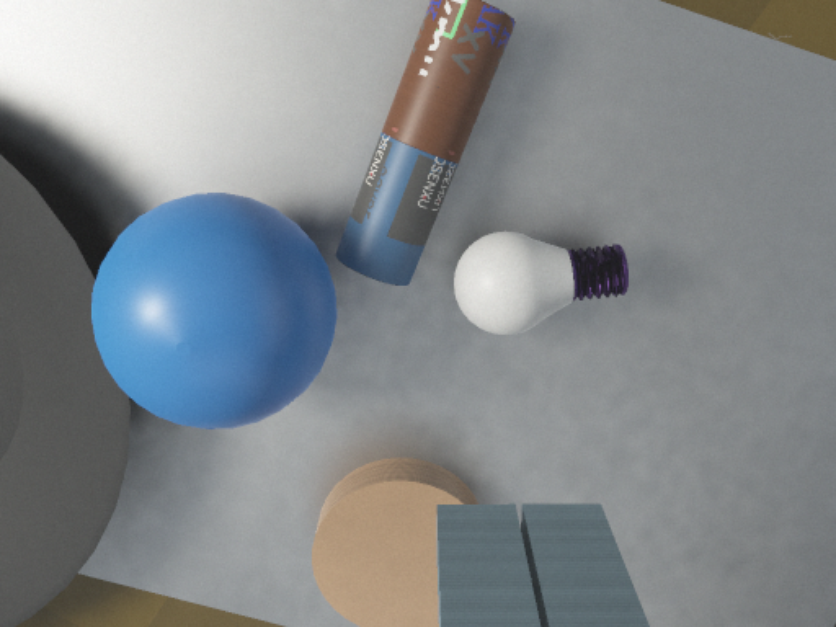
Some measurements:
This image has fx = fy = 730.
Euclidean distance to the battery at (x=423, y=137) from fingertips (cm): 10.1
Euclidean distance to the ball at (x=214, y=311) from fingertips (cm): 7.9
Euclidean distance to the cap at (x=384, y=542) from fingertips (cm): 11.6
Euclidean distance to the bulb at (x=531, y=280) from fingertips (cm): 8.5
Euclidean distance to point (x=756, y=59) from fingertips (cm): 14.8
